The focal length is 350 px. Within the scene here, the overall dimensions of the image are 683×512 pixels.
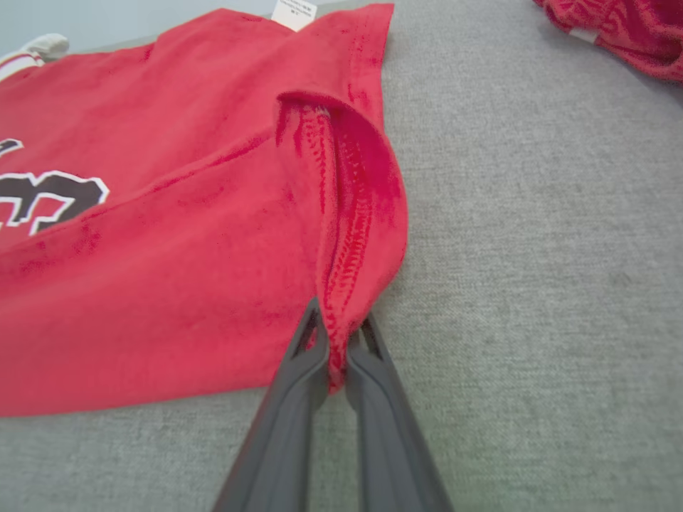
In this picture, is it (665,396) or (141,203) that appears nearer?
(665,396)

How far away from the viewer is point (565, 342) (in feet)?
0.345

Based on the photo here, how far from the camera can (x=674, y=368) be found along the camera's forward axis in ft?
0.323

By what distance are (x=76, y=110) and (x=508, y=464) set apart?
0.259m

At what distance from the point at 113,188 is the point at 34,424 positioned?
0.095 m

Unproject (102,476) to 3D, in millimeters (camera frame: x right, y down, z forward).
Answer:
(-73, 68, 104)

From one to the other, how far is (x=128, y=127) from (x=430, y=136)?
0.151m

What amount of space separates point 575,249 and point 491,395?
0.060m

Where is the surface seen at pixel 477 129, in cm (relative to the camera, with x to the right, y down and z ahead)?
(6.0, -5.6, 15.5)

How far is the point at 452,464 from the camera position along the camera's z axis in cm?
9.4

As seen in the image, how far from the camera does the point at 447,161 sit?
5.78 inches

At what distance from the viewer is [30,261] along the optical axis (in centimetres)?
13.8

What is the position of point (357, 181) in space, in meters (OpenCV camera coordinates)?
(0.005, -0.024, 0.113)

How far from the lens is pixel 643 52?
6.35 inches

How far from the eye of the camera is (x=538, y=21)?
8.03 inches

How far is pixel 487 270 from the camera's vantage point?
11.9 cm

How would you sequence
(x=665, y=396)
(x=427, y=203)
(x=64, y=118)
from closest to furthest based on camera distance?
(x=665, y=396)
(x=427, y=203)
(x=64, y=118)

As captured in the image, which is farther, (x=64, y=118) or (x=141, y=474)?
(x=64, y=118)

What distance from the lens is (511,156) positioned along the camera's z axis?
144 mm

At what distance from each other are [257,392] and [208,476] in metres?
0.026

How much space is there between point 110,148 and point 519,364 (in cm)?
19.9

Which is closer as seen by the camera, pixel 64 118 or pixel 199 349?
pixel 199 349

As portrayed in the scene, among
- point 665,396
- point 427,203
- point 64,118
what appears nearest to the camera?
point 665,396
